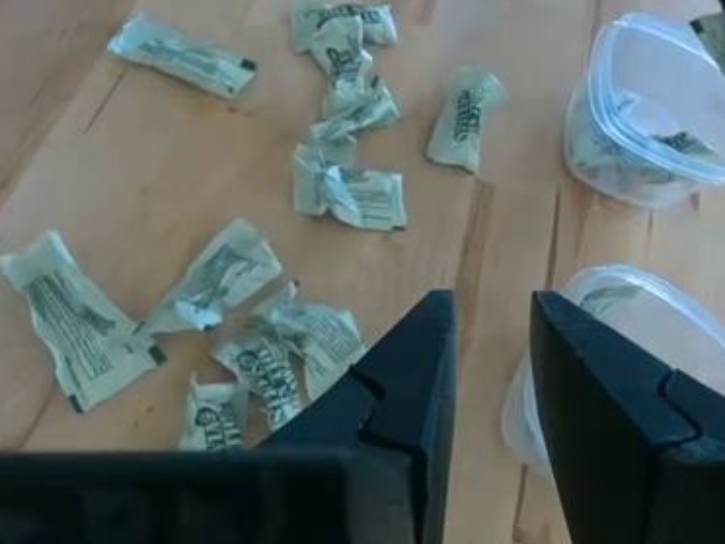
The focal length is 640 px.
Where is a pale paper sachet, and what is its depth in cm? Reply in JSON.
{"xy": [106, 355], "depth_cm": 22.0}
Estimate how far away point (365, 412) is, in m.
0.065
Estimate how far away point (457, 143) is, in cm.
30.7
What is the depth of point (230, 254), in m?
0.248
